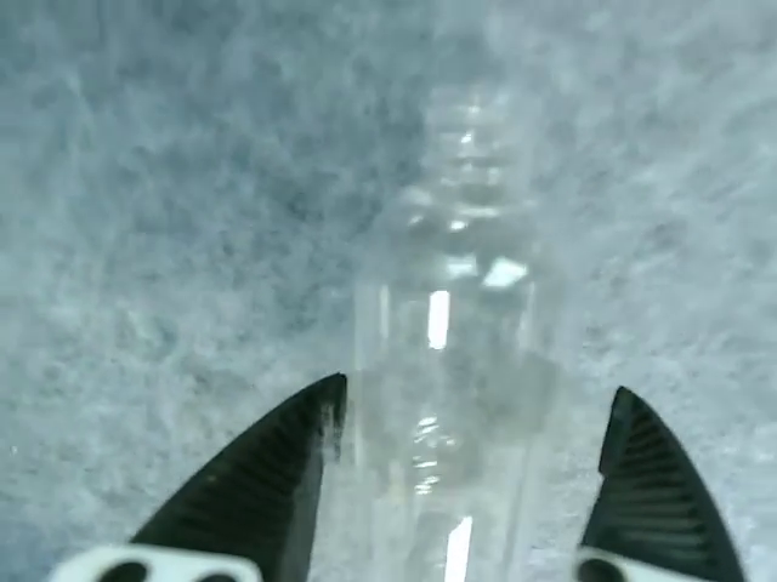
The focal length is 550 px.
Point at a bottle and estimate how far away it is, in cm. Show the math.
Pixel: (457, 382)
Opposite edges: (356, 328), (560, 333)
Size in the image = √((560 - 356)² + (333 - 328)²) = 204 px
Real size ≈ 4.8 cm
Depth = focal length · real size / size in the image = 550 · 4.8 / 204 = 12.9 cm
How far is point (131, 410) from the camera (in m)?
0.146
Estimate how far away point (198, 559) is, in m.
0.074
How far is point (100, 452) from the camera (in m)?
0.154
